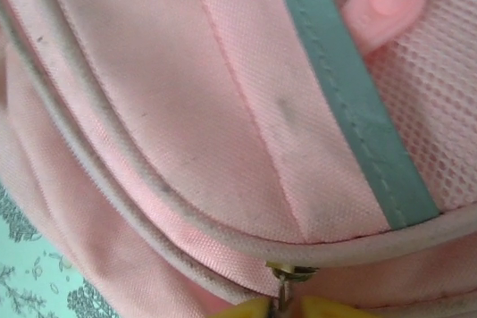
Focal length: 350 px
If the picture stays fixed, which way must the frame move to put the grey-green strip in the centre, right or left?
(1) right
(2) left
(1)
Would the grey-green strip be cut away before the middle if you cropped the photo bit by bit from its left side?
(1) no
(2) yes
(1)
